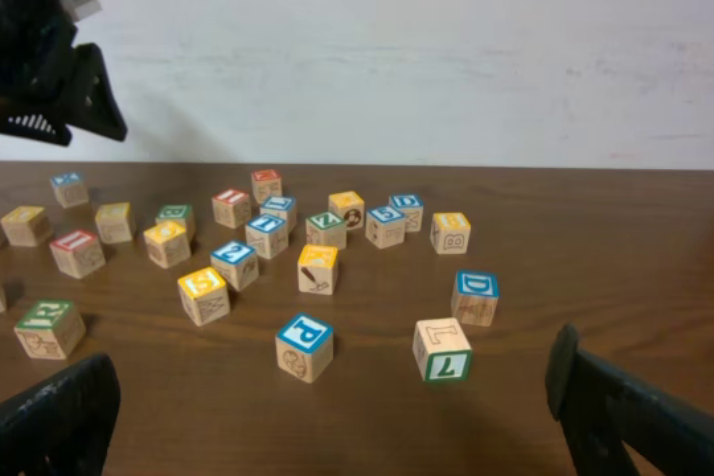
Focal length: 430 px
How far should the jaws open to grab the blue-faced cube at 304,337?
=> 4.2 centimetres
